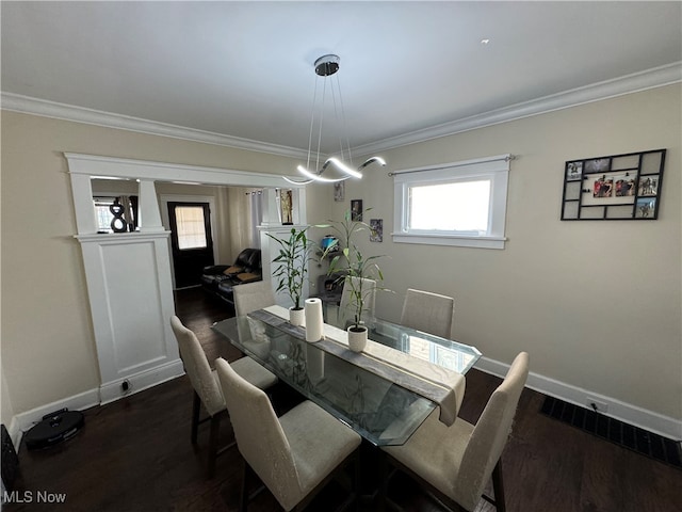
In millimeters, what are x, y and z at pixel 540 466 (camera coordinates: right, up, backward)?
(1272, -1339, -1681)

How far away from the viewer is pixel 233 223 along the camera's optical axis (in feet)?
21.8

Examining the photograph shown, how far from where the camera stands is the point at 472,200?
8.77 ft

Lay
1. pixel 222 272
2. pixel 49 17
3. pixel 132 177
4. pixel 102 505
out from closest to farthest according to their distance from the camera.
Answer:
1. pixel 49 17
2. pixel 102 505
3. pixel 132 177
4. pixel 222 272

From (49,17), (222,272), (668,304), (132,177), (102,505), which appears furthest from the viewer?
(222,272)

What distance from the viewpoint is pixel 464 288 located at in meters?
2.76

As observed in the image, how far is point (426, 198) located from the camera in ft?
9.91

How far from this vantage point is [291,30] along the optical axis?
1.26 meters

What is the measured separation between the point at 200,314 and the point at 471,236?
438 centimetres

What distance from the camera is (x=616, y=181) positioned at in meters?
1.91

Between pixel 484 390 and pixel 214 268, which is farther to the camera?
pixel 214 268

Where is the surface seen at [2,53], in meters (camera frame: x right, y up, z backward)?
(-1.77, 1.06, -1.38)

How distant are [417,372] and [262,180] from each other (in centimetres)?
272

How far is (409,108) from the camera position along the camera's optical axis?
2230 mm

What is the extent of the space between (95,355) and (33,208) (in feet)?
4.21

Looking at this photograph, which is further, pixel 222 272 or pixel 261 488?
pixel 222 272

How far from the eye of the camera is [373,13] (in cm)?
116

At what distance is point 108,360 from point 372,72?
3146 mm

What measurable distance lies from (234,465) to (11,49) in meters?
2.65

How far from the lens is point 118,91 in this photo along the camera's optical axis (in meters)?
1.81

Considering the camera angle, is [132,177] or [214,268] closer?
[132,177]

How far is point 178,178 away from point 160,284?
1.06 metres

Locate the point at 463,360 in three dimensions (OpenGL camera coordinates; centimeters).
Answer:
(77, -65, -166)
